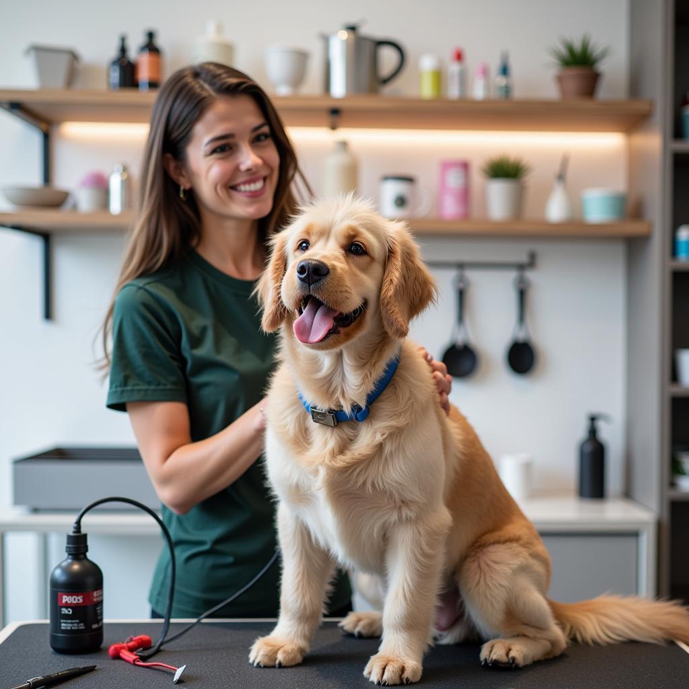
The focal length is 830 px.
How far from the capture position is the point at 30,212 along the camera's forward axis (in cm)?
282

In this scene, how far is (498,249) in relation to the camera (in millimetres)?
3209

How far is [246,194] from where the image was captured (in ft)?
5.36

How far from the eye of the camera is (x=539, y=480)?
3229mm

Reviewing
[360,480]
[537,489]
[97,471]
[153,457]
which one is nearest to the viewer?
[360,480]

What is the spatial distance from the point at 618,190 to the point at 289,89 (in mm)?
1290

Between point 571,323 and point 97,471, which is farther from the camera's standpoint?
point 571,323

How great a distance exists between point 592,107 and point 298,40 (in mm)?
1117

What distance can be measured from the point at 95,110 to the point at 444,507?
2.21 metres

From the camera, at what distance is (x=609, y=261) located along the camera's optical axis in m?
3.21

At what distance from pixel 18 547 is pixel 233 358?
201 cm

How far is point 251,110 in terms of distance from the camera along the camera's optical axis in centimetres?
167

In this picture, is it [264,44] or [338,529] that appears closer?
[338,529]

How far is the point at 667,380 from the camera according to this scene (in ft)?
9.37

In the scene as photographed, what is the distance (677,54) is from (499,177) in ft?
2.83

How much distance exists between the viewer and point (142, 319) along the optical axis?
1.58 meters

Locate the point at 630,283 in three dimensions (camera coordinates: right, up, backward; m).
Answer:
(1.09, 0.23, -3.16)

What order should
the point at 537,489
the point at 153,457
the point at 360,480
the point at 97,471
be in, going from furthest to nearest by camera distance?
the point at 537,489 → the point at 97,471 → the point at 153,457 → the point at 360,480

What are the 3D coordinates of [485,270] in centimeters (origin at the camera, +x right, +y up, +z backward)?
(54, 28, -321)

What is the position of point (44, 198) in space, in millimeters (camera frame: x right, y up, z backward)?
(-1029, 502, -2850)

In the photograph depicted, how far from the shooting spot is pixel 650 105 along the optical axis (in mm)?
2855

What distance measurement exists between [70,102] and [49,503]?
1.34 meters
